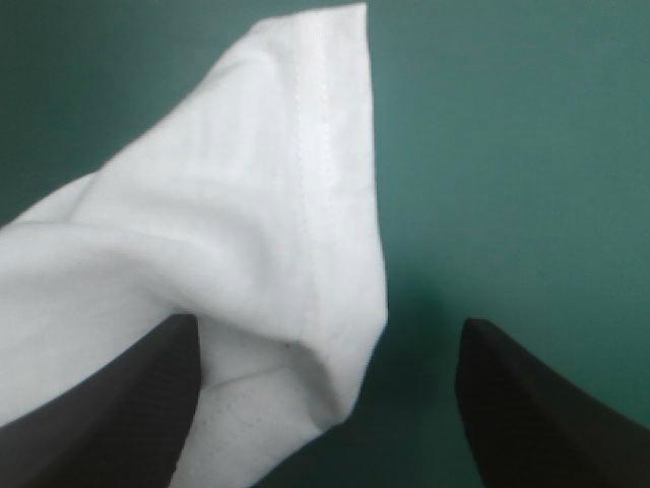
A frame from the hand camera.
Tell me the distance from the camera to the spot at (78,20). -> 137 mm.
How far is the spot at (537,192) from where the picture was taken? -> 140 mm.
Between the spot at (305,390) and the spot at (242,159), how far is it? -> 63 mm.
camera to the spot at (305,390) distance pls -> 134 mm.
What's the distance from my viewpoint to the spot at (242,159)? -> 125 mm.
